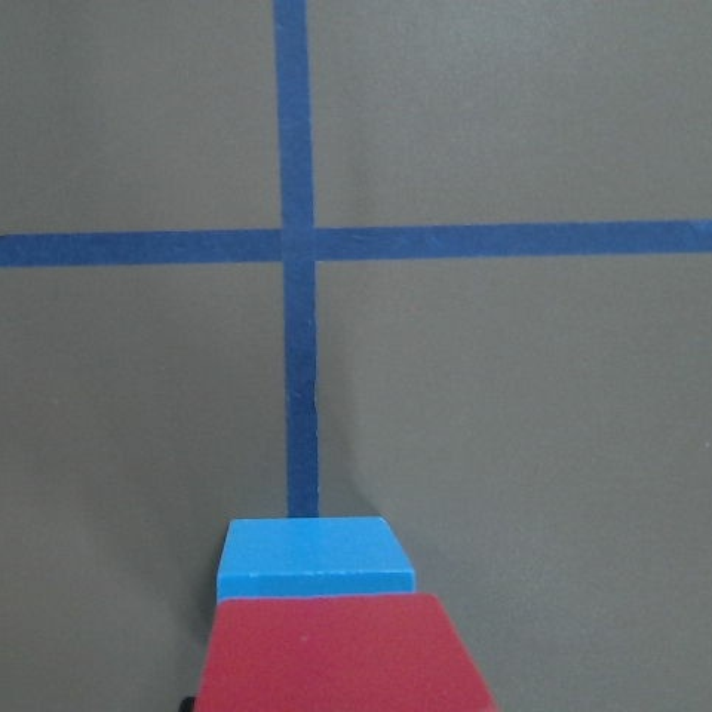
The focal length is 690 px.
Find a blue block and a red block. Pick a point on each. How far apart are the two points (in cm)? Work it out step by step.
Blue block: pixel (316, 556), depth ~ 18.0 cm
Red block: pixel (343, 656), depth ~ 14.1 cm
Gap across the image ~ 1.0 cm
Depth gap = 18.0 - 14.1 = 3.9 cm
Total distance = sqrt(gap across the image**2 + depth gap**2) = sqrt(1.0**2 + 3.9**2) = 4.0 cm
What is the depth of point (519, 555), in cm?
21.8
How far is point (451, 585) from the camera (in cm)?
21.8
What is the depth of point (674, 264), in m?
0.213
